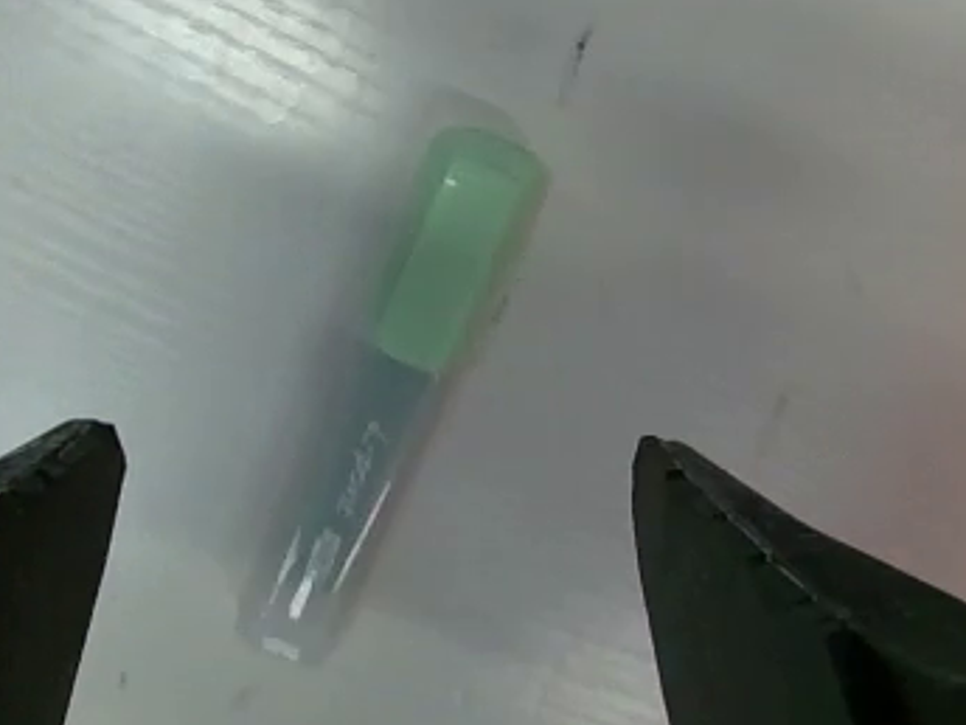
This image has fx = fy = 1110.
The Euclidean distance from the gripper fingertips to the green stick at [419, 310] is 0.08 m.
